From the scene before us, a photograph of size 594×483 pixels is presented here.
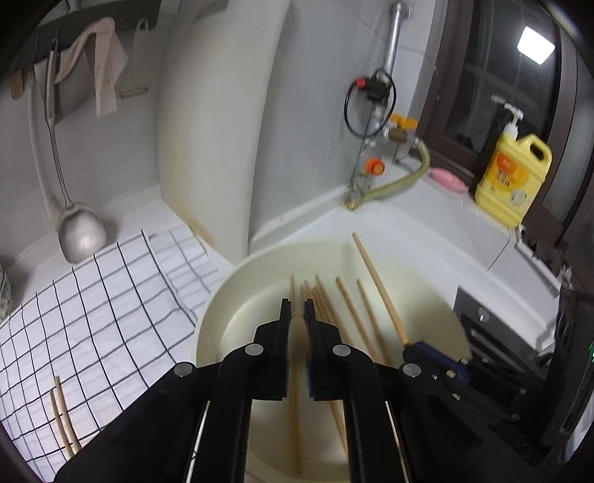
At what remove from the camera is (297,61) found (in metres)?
0.197

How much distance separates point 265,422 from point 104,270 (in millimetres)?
300

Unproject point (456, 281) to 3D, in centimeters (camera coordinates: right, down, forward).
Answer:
(33.7, 7.0, 39.3)

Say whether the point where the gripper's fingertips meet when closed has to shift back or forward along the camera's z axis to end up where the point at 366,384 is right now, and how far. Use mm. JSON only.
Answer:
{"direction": "back", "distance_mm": 73}

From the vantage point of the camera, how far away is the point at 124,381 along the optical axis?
0.166 m

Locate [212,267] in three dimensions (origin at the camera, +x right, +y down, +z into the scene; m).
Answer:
(-0.124, 0.028, 0.319)

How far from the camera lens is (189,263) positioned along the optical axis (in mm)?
311

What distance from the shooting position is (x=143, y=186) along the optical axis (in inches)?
14.80

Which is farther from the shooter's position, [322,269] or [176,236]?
[176,236]

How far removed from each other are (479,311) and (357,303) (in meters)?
0.304

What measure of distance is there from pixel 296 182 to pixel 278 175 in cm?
5.2

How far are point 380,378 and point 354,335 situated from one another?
0.645ft

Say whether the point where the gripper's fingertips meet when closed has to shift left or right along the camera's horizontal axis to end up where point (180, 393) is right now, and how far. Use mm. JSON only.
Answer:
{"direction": "left", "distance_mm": 35}

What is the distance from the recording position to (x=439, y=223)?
421 mm

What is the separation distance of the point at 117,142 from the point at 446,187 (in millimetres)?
656

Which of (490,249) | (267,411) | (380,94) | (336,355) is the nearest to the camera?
(336,355)

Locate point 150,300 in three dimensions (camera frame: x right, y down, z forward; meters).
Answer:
(-0.193, 0.068, 0.250)

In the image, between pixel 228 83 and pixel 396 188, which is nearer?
pixel 228 83

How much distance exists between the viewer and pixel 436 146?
1.537ft

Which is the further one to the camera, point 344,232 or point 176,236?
point 344,232

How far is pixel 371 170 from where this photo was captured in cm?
39.5

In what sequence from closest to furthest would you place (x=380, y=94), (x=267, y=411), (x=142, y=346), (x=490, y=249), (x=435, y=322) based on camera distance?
(x=267, y=411) → (x=142, y=346) → (x=435, y=322) → (x=380, y=94) → (x=490, y=249)

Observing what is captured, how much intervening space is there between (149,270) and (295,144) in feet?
0.911

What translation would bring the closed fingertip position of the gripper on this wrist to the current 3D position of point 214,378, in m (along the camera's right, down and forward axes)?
(-0.029, 0.011, -0.063)

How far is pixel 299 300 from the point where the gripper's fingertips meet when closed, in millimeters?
145

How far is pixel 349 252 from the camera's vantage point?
0.293m

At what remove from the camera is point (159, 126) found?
12.27 inches
